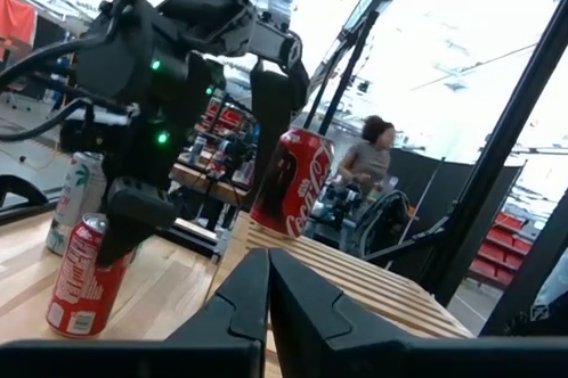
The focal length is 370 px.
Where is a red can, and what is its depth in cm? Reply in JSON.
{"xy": [298, 169], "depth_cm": 45.2}
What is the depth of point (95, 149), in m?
0.338
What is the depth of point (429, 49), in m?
4.556
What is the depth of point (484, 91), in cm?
456.2
